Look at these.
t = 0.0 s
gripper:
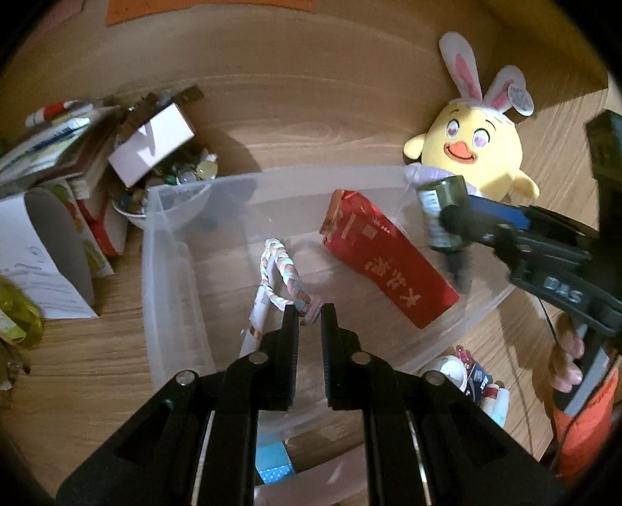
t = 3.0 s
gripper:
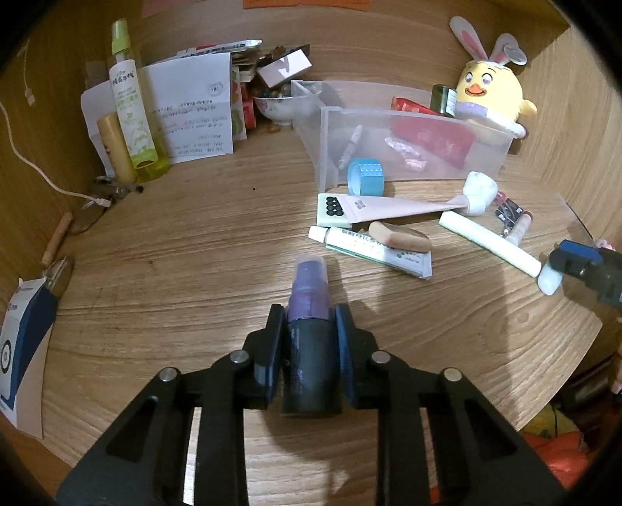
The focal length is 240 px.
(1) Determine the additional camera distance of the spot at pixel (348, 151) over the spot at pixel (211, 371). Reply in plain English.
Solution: Around 119 mm, I think.
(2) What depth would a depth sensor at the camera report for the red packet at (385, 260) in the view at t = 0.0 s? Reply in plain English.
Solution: Maybe 191 mm.
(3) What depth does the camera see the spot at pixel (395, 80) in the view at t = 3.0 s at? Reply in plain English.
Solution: It's 356 mm away.
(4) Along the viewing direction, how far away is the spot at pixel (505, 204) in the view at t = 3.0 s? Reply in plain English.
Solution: It's 199 mm away.
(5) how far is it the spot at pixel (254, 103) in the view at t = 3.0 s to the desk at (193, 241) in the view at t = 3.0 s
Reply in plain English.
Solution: About 240 mm.
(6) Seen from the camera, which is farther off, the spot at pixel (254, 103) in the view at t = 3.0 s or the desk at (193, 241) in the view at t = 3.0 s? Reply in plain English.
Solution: The spot at pixel (254, 103) in the view at t = 3.0 s is the farther one.
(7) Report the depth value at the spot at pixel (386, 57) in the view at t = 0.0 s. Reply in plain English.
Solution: Around 210 mm.
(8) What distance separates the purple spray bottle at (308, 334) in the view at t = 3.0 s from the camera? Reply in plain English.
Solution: The purple spray bottle at (308, 334) in the view at t = 3.0 s sits about 93 mm away.
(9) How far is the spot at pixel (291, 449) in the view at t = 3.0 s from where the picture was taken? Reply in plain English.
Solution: Depth: 84 mm.
